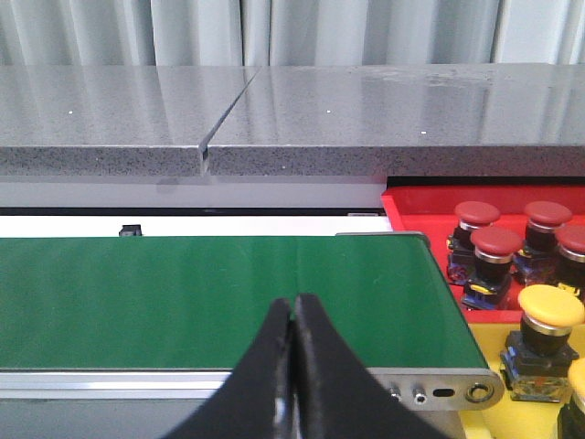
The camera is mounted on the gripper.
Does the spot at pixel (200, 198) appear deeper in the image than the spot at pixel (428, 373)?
yes
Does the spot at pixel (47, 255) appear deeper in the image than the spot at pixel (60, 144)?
no
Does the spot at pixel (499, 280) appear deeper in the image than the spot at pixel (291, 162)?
no
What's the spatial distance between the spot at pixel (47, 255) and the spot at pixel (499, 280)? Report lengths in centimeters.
around 36.3 cm
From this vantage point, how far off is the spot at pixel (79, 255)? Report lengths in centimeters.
around 36.4 cm
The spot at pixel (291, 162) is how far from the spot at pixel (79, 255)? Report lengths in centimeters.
around 25.6 cm
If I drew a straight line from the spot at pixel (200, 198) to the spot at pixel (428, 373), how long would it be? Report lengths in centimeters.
around 39.2 cm
